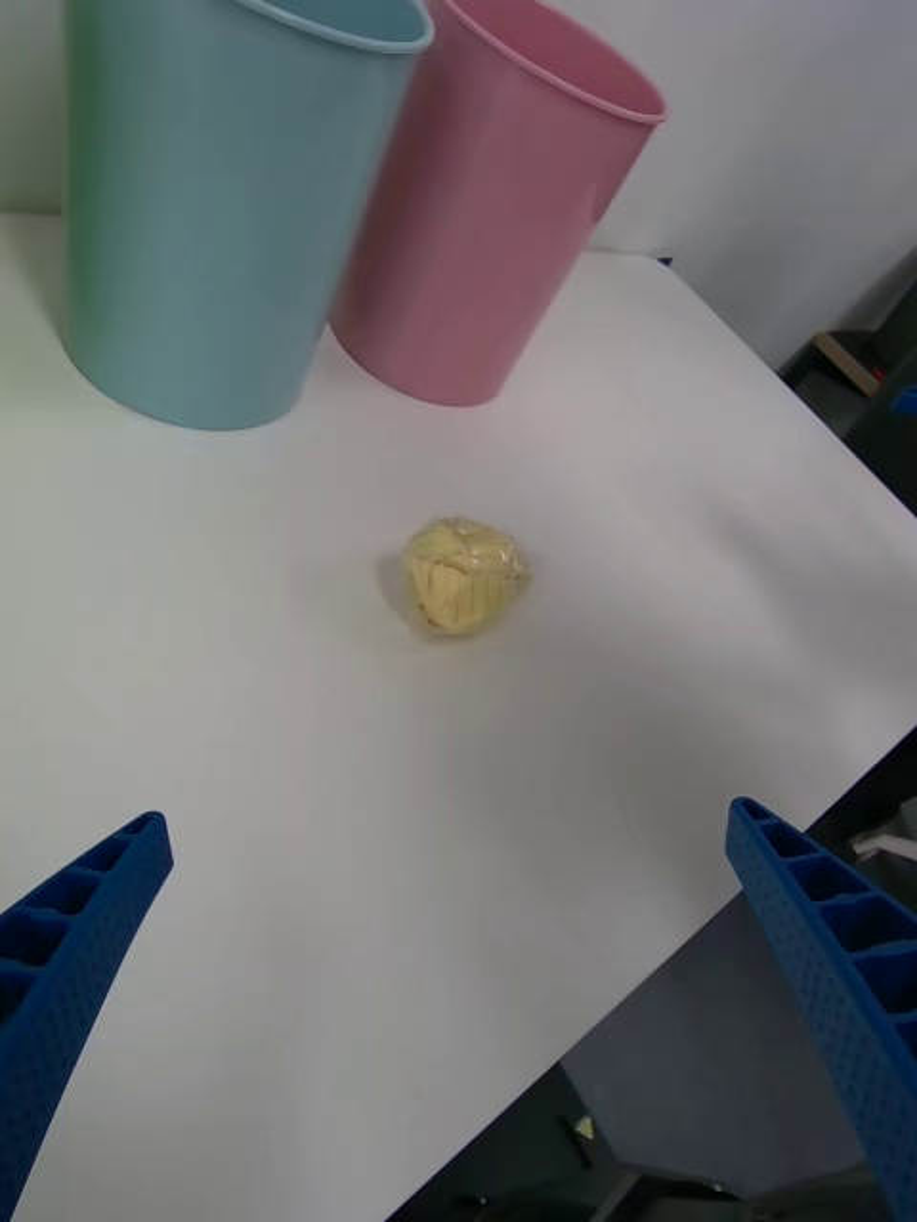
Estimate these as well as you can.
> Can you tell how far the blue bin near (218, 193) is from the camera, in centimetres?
33.8 cm
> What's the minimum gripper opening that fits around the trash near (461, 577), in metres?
0.066 m
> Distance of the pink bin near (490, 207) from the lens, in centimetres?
44.8 cm
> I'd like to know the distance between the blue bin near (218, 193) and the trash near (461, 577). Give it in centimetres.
21.1 cm
